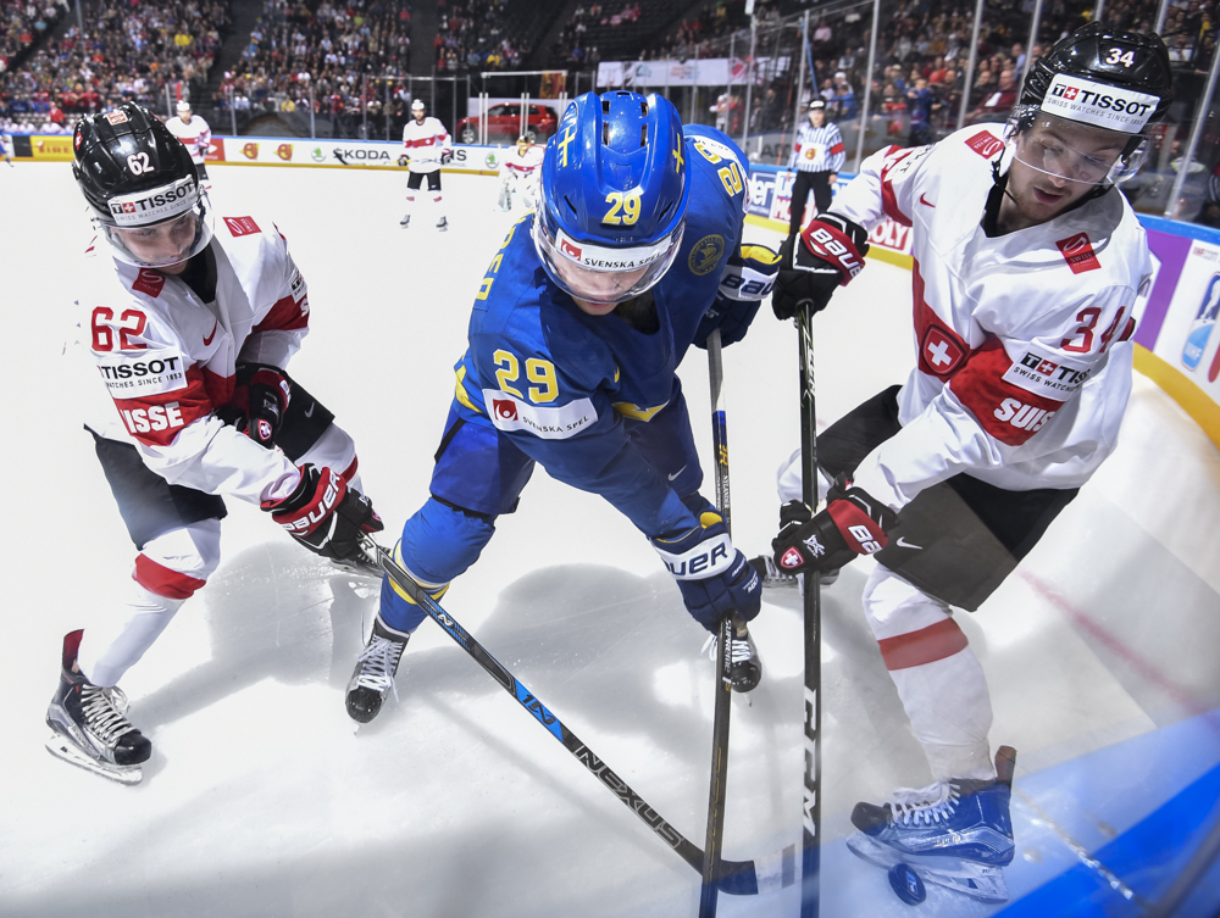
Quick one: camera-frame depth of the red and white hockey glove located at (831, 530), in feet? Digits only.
5.4
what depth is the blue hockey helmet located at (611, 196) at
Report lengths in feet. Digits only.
4.3
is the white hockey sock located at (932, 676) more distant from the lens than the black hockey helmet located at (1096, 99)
yep
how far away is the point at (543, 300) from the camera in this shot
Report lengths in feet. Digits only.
4.7
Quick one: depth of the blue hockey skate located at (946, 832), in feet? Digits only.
5.2
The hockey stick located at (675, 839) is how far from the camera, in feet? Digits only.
5.1
